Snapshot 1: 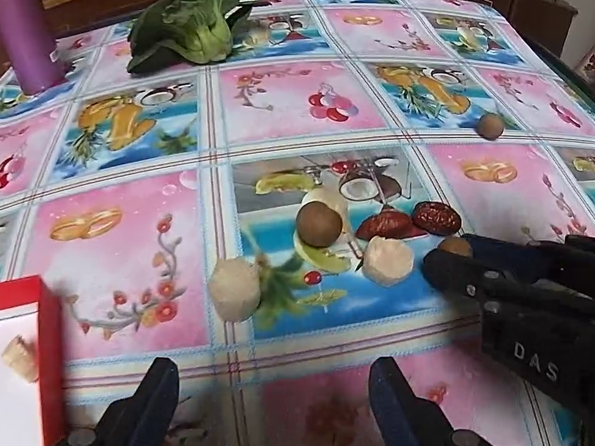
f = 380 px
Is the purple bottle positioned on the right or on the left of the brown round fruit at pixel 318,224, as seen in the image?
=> left
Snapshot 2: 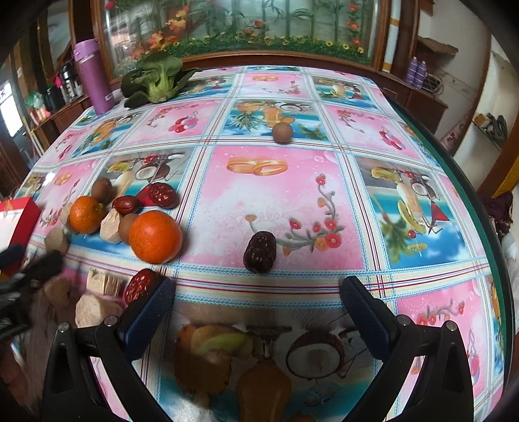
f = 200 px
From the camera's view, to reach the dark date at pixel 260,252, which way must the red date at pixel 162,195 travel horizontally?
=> right
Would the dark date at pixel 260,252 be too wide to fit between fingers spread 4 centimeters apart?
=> nope
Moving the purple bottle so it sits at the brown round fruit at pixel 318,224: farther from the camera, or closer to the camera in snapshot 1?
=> closer
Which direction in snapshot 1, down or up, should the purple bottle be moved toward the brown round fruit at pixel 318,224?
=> down
